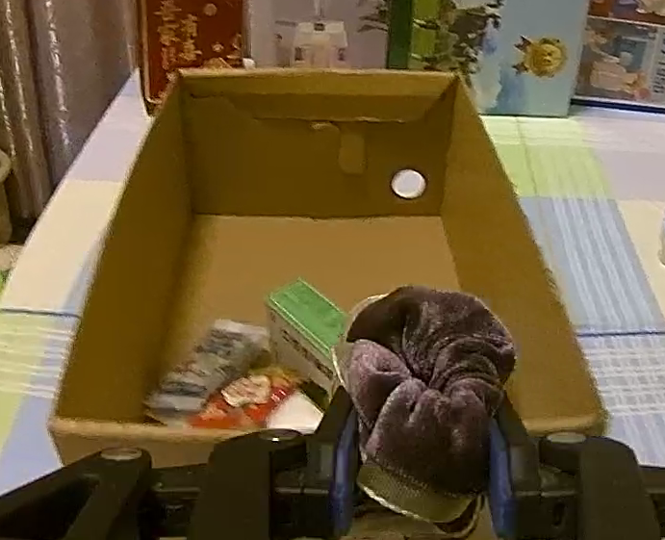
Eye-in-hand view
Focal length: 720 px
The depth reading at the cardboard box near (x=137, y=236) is 40.7 cm.
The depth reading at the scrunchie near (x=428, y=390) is 13.4 cm.
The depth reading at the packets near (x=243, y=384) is 40.5 cm.
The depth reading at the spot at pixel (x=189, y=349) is 46.6 cm.
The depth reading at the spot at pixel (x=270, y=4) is 66.2 cm.
